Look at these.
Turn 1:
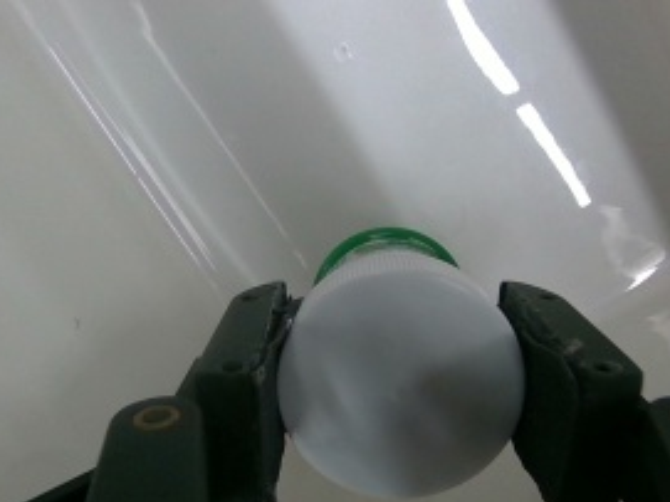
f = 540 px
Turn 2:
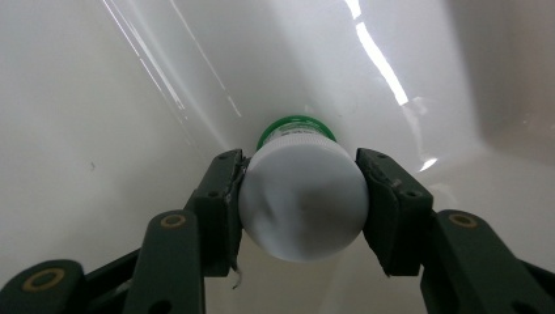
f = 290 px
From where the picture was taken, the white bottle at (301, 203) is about 8.4 centimetres away.
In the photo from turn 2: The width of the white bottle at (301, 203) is 4.0 centimetres.
